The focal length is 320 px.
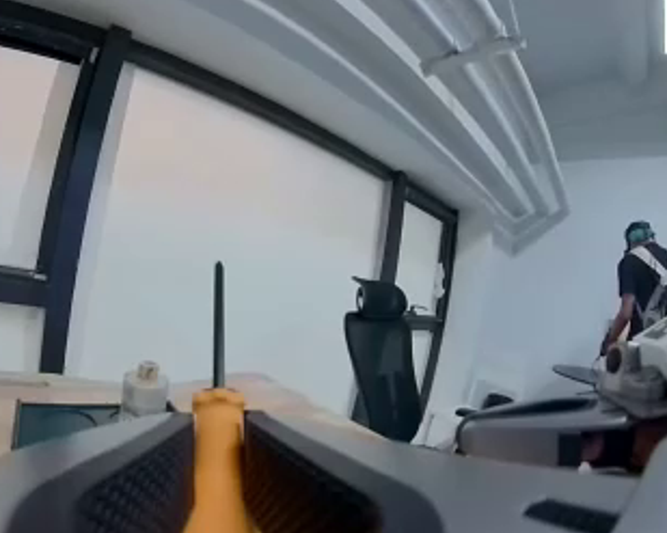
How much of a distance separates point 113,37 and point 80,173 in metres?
0.465

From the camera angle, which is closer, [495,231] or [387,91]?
[387,91]

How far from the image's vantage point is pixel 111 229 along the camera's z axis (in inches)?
33.71

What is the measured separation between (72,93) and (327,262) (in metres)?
1.321

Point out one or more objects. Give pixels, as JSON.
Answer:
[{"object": "person", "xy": [644, 294]}]

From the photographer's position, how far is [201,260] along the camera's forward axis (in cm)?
112.5

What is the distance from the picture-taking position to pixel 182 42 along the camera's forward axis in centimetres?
85.1

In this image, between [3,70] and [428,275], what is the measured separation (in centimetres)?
268.7

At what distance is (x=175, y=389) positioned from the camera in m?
0.672

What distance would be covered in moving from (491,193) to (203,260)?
2347 mm

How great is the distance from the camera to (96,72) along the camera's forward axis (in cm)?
69.1

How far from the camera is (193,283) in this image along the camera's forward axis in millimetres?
1106

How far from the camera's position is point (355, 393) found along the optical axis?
2.013 meters

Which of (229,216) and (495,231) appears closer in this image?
(229,216)

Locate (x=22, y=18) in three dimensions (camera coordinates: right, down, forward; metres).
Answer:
(-0.823, -0.762, 0.505)

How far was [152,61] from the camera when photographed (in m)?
0.856

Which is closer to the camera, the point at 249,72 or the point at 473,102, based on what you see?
the point at 249,72

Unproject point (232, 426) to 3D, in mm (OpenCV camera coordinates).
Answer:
(-34, 60, 110)
